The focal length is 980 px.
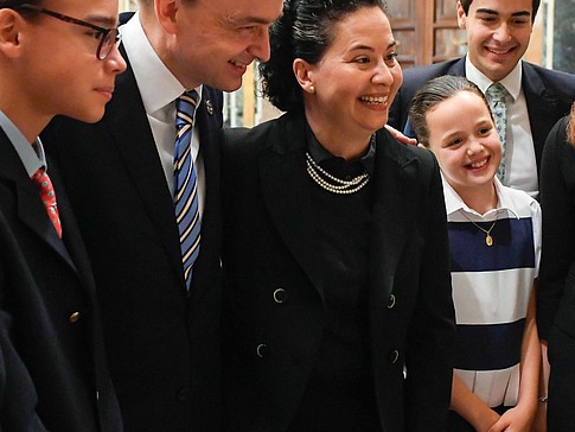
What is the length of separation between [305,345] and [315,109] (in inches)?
21.9

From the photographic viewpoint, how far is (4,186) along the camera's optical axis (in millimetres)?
1633

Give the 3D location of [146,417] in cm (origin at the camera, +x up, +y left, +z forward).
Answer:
(-41, 28, 199)

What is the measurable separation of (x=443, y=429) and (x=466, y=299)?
407 millimetres

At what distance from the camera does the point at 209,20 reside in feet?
6.86

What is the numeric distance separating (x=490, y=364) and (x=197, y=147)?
3.38 ft

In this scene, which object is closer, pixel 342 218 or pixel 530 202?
pixel 342 218

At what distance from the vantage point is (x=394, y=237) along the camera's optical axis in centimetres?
228

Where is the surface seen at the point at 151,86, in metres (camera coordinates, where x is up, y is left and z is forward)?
(0.28, 0.29, 2.10)

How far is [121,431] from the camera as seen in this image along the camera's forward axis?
177cm

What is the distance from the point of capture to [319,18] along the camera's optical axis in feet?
7.53

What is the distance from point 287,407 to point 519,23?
1.80 m

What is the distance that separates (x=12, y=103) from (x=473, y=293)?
1413 millimetres

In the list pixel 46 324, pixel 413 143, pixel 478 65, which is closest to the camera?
pixel 46 324

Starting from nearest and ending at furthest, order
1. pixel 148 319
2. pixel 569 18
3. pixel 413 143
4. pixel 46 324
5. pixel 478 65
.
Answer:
pixel 46 324 < pixel 148 319 < pixel 413 143 < pixel 478 65 < pixel 569 18

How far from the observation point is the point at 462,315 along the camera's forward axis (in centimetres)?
264

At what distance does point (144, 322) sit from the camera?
78.2 inches

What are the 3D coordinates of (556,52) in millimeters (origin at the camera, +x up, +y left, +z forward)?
(1203, -1987, 7157)

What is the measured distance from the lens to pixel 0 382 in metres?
1.28

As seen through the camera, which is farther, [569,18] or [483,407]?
[569,18]

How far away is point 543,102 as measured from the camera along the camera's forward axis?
3.38 meters

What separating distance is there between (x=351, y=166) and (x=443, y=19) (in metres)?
6.24
